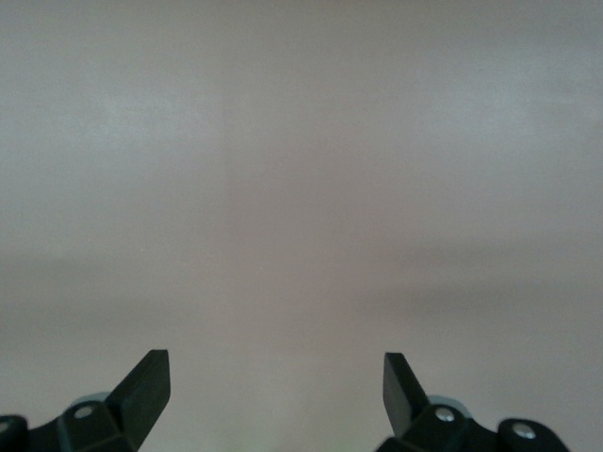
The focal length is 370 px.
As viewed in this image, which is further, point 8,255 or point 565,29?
point 8,255

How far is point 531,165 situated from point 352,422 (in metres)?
0.513

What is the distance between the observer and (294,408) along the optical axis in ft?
2.044

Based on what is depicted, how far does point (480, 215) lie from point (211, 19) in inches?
19.60

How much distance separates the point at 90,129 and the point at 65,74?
8.4 centimetres

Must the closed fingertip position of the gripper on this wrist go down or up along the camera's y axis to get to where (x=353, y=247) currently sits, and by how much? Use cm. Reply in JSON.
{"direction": "up", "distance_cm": 2.9}

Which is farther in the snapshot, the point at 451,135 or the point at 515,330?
the point at 515,330

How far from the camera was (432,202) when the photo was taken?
565mm

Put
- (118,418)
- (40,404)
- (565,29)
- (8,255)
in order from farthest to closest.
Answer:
(40,404)
(8,255)
(565,29)
(118,418)

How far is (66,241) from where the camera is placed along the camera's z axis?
1.884ft

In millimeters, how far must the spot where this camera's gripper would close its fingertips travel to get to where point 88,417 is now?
80

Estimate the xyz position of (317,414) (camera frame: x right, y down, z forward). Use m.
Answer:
(0.024, 0.323, 0.625)

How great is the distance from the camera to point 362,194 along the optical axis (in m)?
0.562

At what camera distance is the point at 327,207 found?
0.566 metres

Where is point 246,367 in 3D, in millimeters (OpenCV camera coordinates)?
(-97, 236, 610)

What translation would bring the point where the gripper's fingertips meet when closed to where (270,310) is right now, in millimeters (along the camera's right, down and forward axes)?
(-43, 75, 429)

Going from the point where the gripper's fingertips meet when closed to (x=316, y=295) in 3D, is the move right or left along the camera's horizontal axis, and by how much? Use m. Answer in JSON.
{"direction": "right", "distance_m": 0.030}

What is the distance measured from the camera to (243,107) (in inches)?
21.30

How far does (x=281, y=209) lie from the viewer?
566 millimetres

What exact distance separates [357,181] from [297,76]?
0.585 feet

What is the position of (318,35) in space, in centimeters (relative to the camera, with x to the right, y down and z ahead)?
(2.2, -27.9, 52.5)

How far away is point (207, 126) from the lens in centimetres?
54.5

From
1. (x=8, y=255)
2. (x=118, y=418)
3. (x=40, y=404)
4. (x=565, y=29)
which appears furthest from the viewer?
(x=40, y=404)

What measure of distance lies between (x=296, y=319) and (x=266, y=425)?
202 millimetres

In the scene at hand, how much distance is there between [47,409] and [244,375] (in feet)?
1.141

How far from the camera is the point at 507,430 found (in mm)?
96

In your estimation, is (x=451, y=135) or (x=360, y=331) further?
(x=360, y=331)
